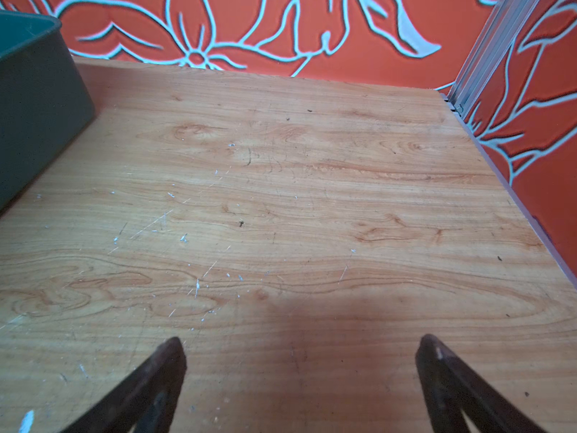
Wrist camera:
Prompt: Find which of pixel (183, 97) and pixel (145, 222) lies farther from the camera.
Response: Pixel (183, 97).

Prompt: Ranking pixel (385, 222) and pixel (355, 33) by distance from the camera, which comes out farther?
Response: Pixel (355, 33).

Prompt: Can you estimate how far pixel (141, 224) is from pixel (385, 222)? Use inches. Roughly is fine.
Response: 8 inches.

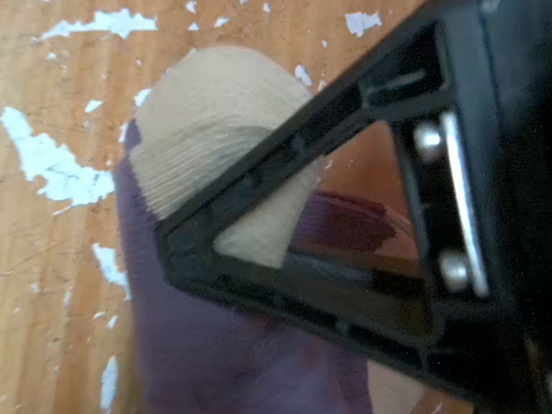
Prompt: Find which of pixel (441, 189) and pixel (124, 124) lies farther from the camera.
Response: Pixel (124, 124).

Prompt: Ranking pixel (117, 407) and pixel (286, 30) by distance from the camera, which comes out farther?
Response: Pixel (286, 30).

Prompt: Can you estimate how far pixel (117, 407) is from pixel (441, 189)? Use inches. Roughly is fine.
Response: 4 inches.

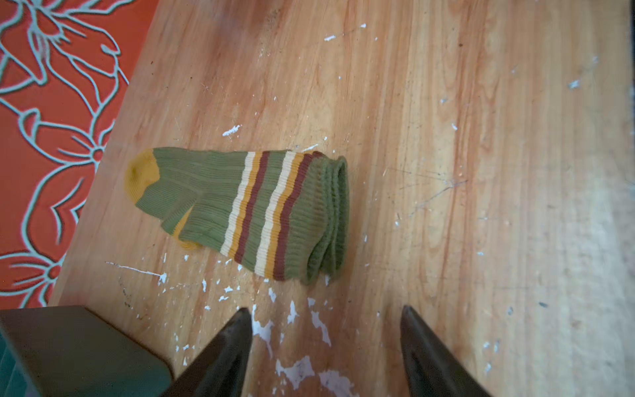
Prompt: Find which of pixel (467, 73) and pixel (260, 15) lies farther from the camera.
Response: Pixel (260, 15).

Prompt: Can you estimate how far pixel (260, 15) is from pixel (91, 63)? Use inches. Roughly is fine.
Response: 18 inches.

